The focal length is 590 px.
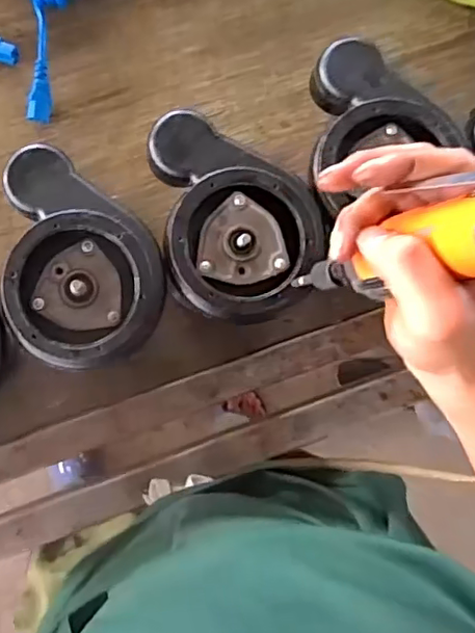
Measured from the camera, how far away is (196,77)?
2.091 ft

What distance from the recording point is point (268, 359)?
0.62m

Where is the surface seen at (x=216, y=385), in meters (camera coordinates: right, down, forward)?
(-0.026, 0.064, 0.595)

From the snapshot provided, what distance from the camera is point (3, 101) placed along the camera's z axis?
23.10 inches

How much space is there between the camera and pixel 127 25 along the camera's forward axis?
2.063ft

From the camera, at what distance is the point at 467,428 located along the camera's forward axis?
34.2 cm

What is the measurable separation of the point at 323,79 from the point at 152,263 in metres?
0.20

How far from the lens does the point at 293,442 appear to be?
619 mm

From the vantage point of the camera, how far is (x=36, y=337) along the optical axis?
1.330 ft

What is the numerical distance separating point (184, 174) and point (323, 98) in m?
0.14

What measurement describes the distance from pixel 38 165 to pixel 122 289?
11.3 centimetres

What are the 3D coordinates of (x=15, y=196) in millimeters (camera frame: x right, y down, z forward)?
(-168, -91, 412)

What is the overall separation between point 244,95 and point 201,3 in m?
0.12

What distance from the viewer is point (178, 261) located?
0.43m

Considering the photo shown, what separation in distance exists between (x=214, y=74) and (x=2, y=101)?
0.24 meters

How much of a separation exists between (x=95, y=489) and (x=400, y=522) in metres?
0.27

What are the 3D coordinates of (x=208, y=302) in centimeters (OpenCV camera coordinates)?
(-2.5, -1.3, 43.5)

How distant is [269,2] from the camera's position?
0.66 meters
